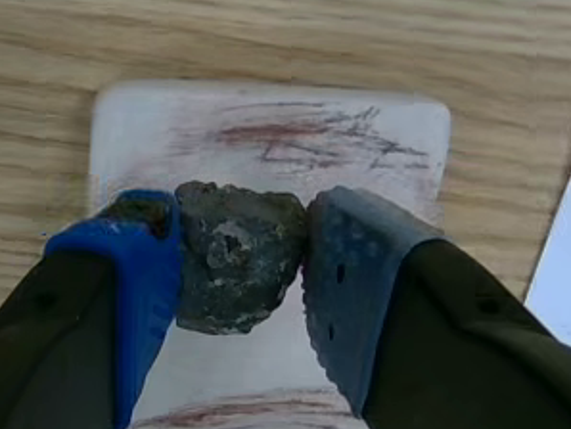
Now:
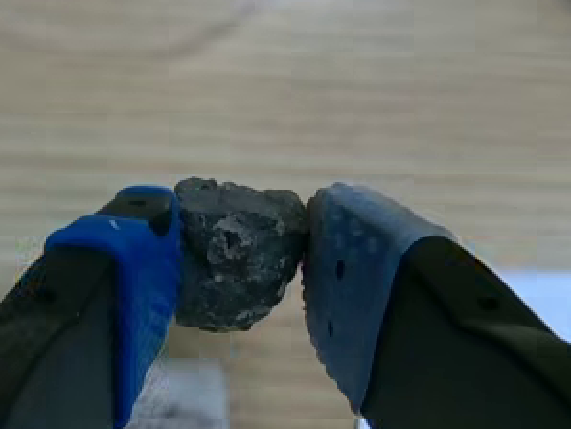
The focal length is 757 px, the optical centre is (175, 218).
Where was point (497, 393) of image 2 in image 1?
on the gripper
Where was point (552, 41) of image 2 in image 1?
out of view
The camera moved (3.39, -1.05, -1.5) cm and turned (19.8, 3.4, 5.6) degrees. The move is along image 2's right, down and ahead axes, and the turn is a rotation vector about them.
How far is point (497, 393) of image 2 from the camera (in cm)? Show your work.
In image 1: it moves with the camera, so can't triangulate
Estimated depth ~ 9.3 cm
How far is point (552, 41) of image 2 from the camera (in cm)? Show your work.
In image 1: out of view, so can't triangulate
Estimated depth ~ 16.1 cm
